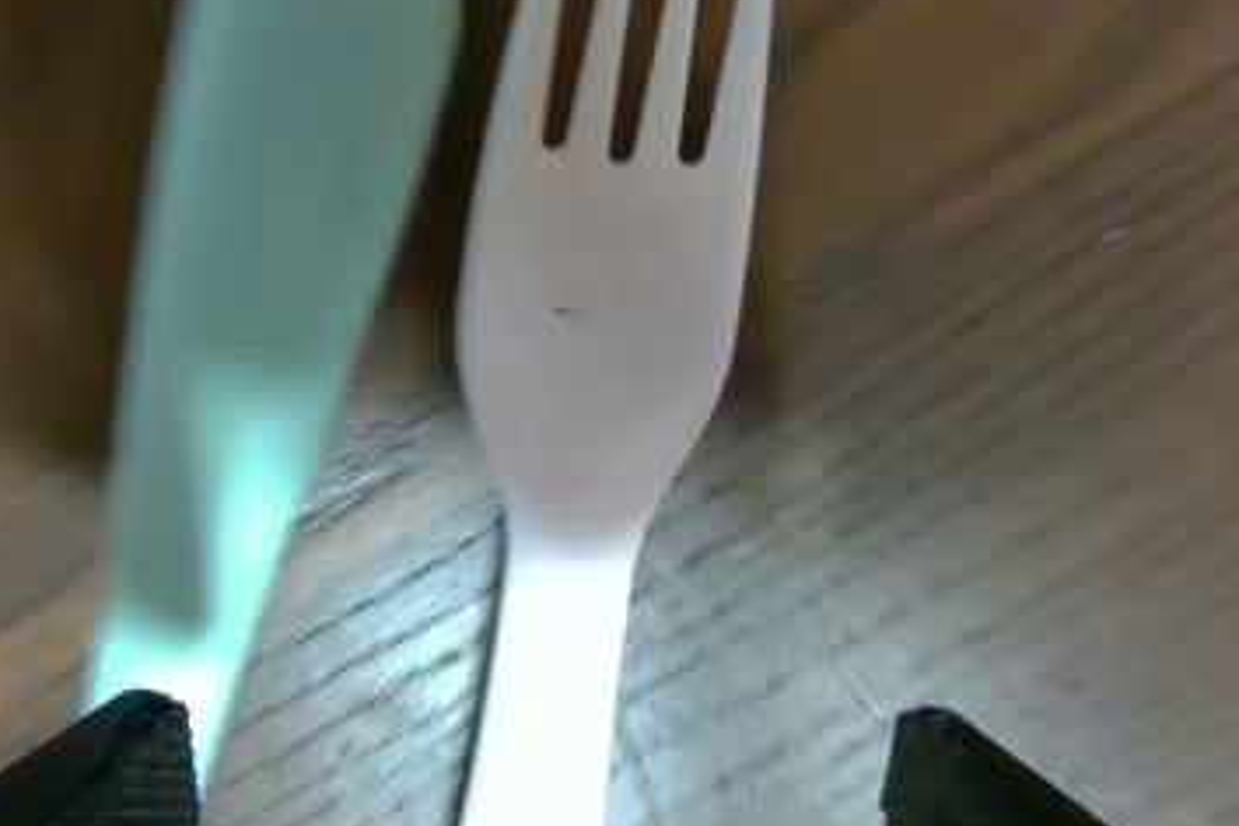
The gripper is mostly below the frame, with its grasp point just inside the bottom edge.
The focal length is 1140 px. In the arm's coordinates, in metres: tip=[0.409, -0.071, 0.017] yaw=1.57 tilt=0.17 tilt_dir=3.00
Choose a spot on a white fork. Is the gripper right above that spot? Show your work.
White fork: at (596, 449)
Where the gripper would land: (526, 640)
Offset right in the image: about 0.006 m
Offset up in the image: about 0.022 m
Image right, in the arm's axes = (cos(yaw), sin(yaw)) = (cos(1.57), sin(1.57)) = (0.001, 1.000)
Image up, in the arm's axes = (-sin(yaw), cos(yaw)) = (-1.000, 0.001)
Move = offset right * image right + offset up * image up = 0.006 * (0.001, 1.000) + 0.022 * (-1.000, 0.001) = (-0.022, 0.006) m
New position = tip + move = (0.409, -0.071) + (-0.022, 0.006) = (0.387, -0.065) m
Distance to move = sqrt((-0.022)^2 + 0.006^2) = 0.023 m
Lined up (within 0.02 m)? 0.023 >= 0.02, so no
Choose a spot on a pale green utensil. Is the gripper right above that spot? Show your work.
Pale green utensil: at (246, 274)
Where the gripper would land: (526, 640)
Offset right in the image: about -0.027 m
Offset up in the image: about 0.039 m
Image right, in the arm's axes = (cos(yaw), sin(yaw)) = (cos(1.57), sin(1.57)) = (0.001, 1.000)
Image up, in the arm's axes = (-sin(yaw), cos(yaw)) = (-1.000, 0.001)
Move = offset right * image right + offset up * image up = -0.027 * (0.001, 1.000) + 0.039 * (-1.000, 0.001) = (-0.039, -0.027) m
New position = tip + move = (0.409, -0.071) + (-0.039, -0.027) = (0.370, -0.098) m
Distance to move = sqrt((-0.039)^2 + (-0.027)^2) = 0.047 m
Lined up (within 0.02 m)? 0.047 >= 0.02, so no
